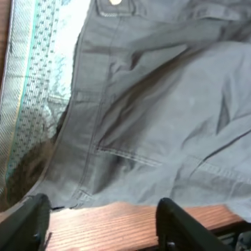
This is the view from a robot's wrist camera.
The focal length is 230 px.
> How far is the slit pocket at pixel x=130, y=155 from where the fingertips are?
~6.6 inches
